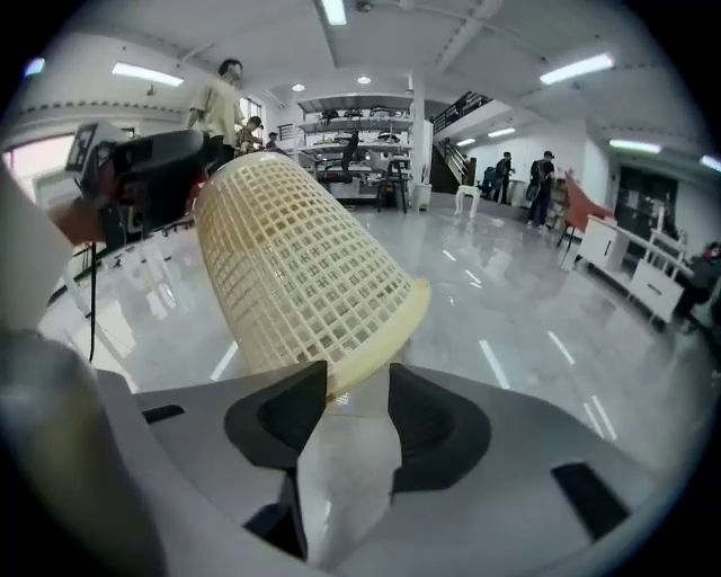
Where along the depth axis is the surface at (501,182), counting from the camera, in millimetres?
3612 millimetres
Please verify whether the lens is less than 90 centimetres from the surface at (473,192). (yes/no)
No
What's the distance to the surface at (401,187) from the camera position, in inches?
74.5 inches
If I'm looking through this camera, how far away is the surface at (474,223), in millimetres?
1685 millimetres
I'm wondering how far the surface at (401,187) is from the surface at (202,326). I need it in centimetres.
222.4 centimetres
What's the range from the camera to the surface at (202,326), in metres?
0.375 metres
